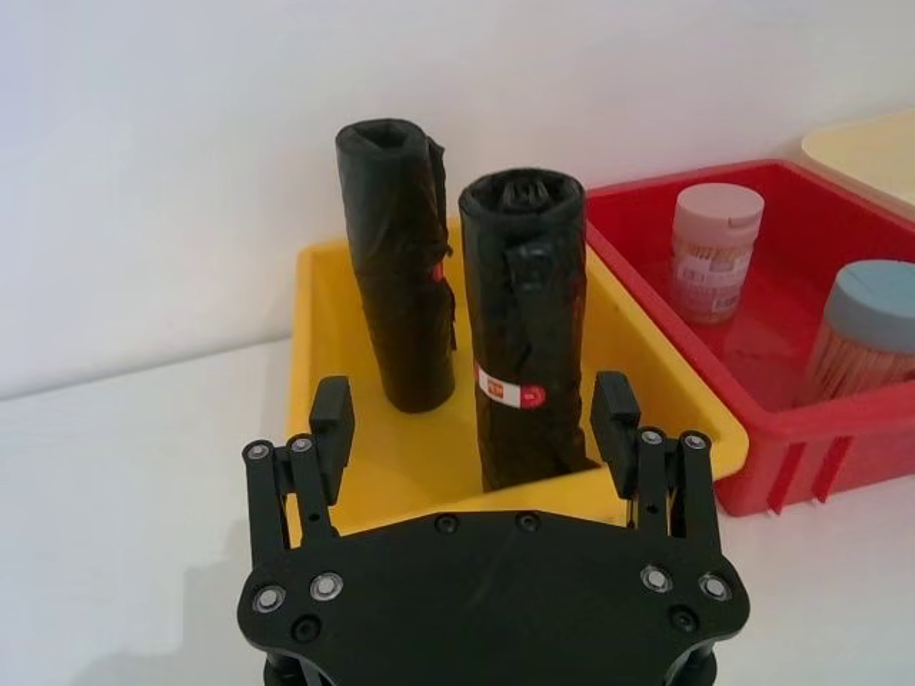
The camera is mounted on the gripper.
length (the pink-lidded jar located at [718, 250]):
8.9 centimetres
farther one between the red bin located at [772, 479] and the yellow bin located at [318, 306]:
the yellow bin
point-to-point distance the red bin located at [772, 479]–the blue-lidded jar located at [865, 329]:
8.0 centimetres
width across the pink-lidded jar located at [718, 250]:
4.7 centimetres
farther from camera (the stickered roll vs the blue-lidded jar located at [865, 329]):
the blue-lidded jar
